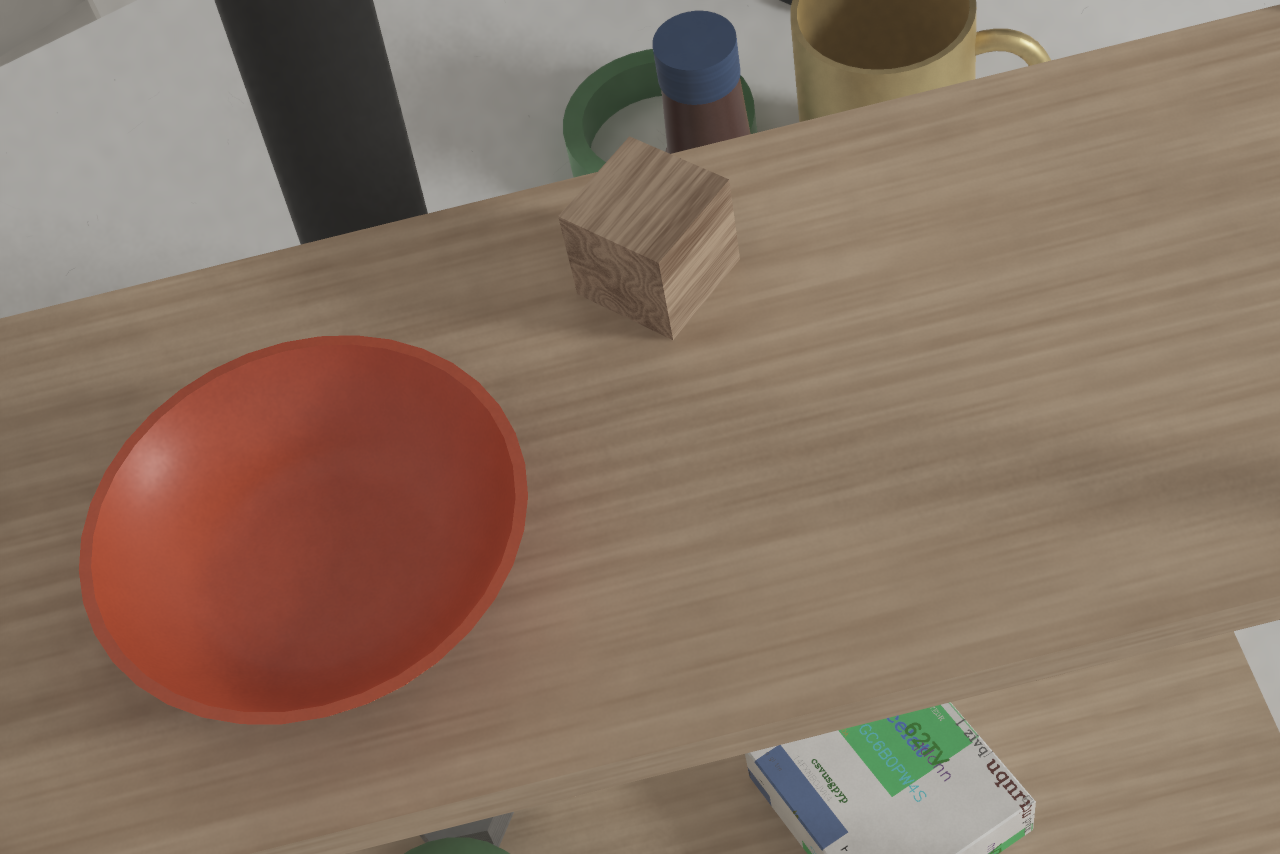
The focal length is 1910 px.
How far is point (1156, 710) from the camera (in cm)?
74.2
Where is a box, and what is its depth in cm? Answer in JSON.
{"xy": [895, 788], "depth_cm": 70.8}
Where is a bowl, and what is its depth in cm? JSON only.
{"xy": [303, 530], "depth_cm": 47.6}
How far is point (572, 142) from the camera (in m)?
0.94
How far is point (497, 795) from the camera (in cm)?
43.4
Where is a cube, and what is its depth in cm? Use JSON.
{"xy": [651, 237], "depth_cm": 48.0}
